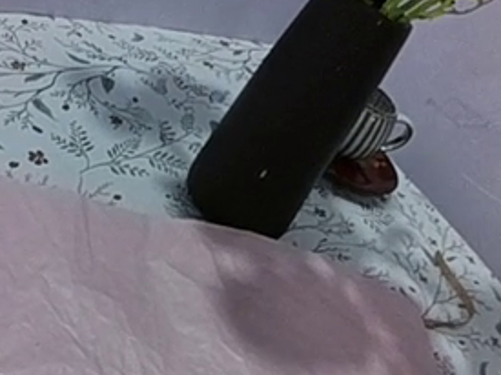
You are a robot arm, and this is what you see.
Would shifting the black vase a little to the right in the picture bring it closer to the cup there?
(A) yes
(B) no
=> (A) yes
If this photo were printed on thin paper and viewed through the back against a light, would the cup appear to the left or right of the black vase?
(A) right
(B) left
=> (B) left
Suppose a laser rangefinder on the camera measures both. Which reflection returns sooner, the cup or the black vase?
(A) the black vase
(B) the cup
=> (A) the black vase
